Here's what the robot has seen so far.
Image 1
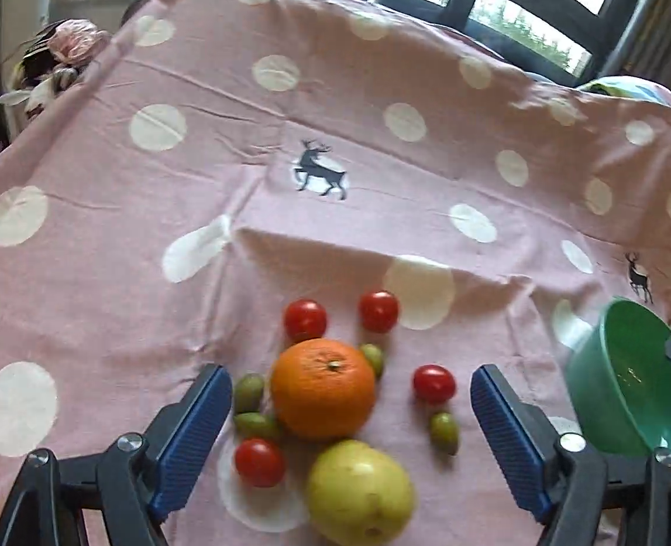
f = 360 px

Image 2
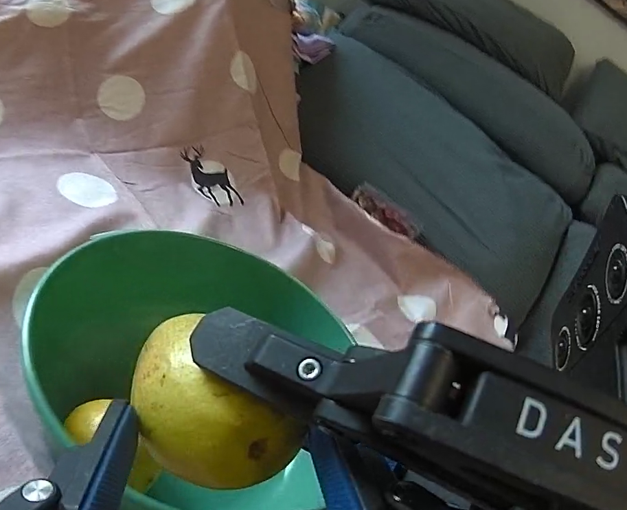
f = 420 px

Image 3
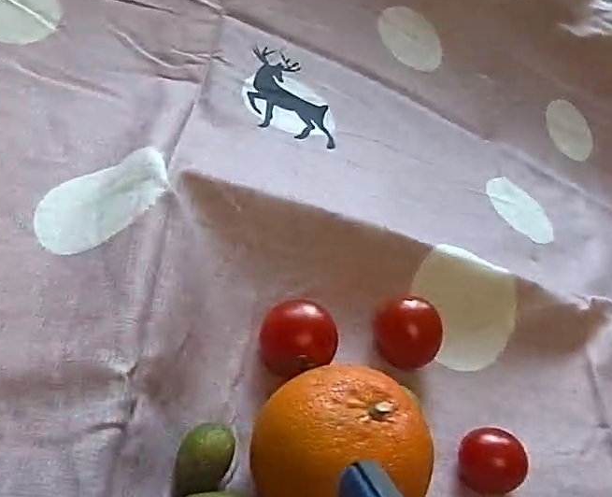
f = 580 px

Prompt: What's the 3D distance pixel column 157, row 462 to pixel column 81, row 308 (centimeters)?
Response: 5.9 centimeters.

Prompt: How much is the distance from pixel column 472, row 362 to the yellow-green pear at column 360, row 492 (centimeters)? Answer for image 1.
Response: 16.3 centimeters.

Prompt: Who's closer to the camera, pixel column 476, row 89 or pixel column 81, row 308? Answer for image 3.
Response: Pixel column 81, row 308.

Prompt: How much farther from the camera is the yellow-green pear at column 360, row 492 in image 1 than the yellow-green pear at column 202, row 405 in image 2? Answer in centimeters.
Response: 4.5 centimeters.

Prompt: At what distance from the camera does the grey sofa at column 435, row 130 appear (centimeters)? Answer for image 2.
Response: 76.8 centimeters.

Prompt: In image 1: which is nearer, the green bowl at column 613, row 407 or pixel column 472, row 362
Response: The green bowl at column 613, row 407.

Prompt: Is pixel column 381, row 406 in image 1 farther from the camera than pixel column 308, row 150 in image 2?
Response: No.

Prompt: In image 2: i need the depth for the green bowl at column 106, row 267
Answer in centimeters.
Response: 23.3 centimeters.

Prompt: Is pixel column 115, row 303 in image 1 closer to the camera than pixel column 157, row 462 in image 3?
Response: No.

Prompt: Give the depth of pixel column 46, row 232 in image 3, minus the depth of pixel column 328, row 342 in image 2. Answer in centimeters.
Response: -5.3 centimeters.

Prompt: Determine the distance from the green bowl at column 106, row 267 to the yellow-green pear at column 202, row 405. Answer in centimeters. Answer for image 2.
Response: 17.3 centimeters.

